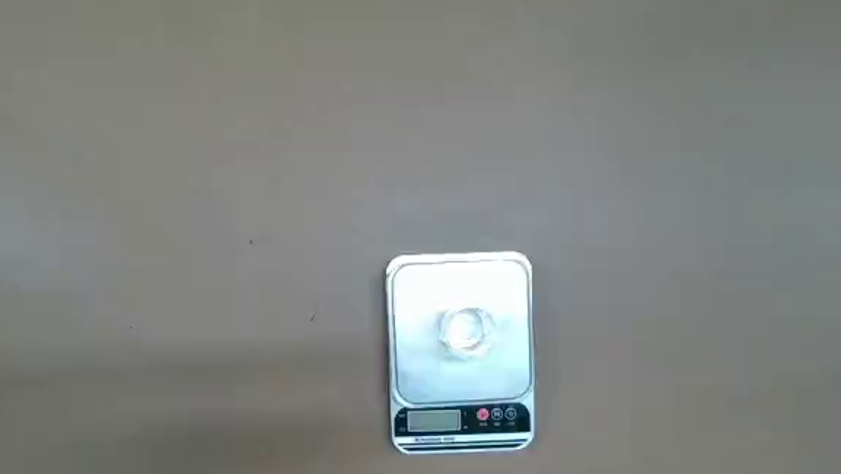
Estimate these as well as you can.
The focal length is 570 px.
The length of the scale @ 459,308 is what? I make the scale @ 459,308 about 7.9 in.
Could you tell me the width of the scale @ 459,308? Approximately 5.6 in.
